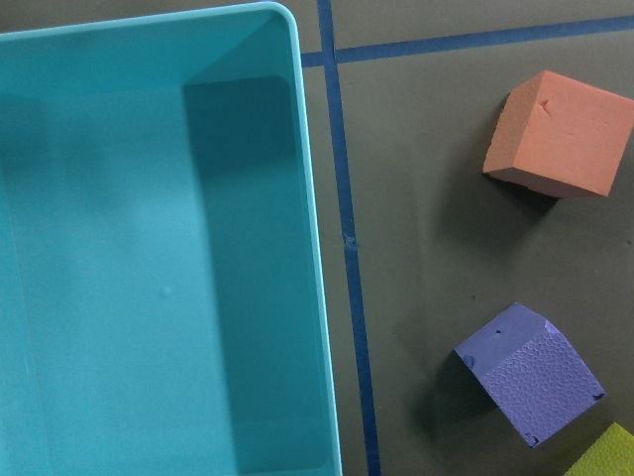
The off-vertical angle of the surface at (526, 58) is 90 degrees.
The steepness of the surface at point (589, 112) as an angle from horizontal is 2 degrees.
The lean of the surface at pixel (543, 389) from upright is 88 degrees.
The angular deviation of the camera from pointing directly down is 5 degrees.
